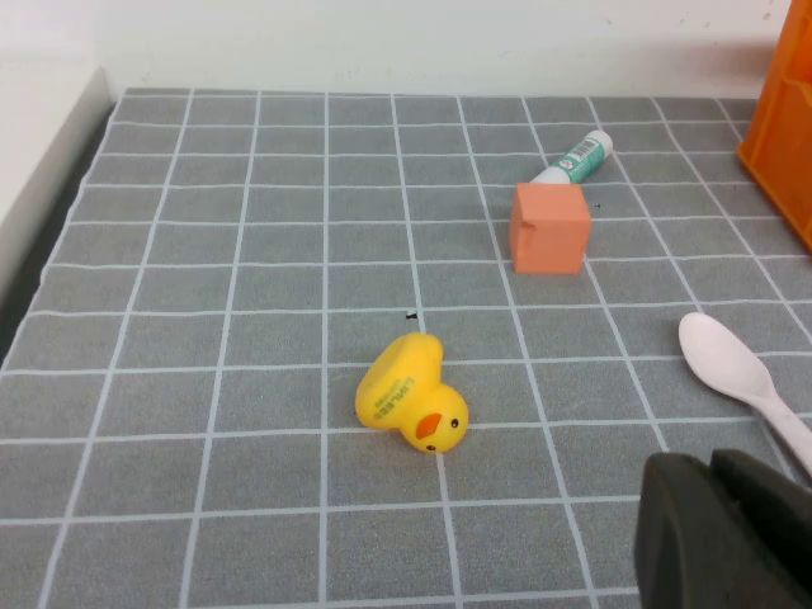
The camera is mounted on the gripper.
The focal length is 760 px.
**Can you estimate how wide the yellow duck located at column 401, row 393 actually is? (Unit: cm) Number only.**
4.6

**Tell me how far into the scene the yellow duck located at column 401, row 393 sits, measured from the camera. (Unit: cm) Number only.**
30.8

